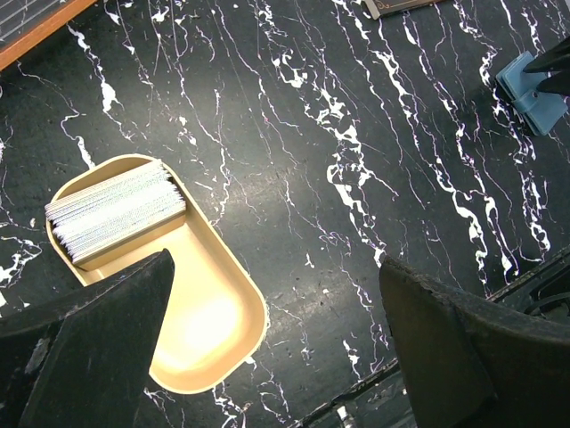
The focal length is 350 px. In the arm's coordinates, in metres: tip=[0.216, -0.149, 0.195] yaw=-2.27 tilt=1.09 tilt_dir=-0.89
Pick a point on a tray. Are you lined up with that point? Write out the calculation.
Tray: at (215, 325)
Going straight down, the gripper lands at: (210, 271)
Gap right in the image ≈ 0.006 m
Gap up in the image ≈ -0.047 m
Image right, in the arm's axes = (cos(yaw), sin(yaw)) = (cos(-2.27), sin(-2.27)) = (-0.644, -0.765)
Image up, in the arm's axes = (-sin(yaw), cos(yaw)) = (0.765, -0.644)
Move = gap right · image right + gap up · image up = 0.006 · (-0.644, -0.765) + (-0.047) · (0.765, -0.644) = (-0.040, 0.026) m
New position = tip + move = (0.216, -0.149) + (-0.040, 0.026) = (0.176, -0.123) m
Length of the move = √((-0.040)² + 0.026²) = 0.048 m
Lined up (within 0.02 m)? 0.048 ≥ 0.02, so no
